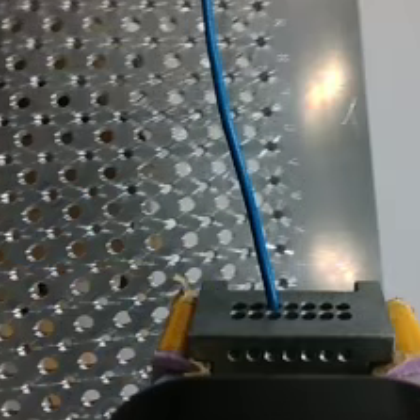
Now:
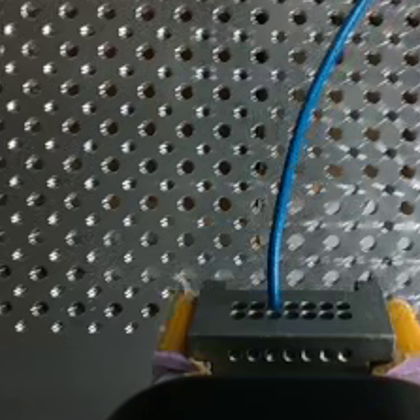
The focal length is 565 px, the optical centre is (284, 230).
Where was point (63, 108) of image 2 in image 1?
out of view
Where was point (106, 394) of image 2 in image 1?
out of view
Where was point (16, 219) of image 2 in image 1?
out of view
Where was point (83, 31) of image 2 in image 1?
out of view
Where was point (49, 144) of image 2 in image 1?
out of view
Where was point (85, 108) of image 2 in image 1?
out of view
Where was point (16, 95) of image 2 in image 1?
out of view
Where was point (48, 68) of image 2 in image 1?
out of view
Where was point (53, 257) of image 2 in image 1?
out of view
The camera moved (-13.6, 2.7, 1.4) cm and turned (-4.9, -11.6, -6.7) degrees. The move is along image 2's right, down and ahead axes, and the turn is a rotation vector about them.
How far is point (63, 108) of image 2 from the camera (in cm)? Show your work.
Same point in image 1: out of view, so can't triangulate
Depth by eye ≈ 30.5 cm
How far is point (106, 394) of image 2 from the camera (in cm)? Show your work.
Same point in image 1: out of view, so can't triangulate
Depth by eye ≈ 31.9 cm
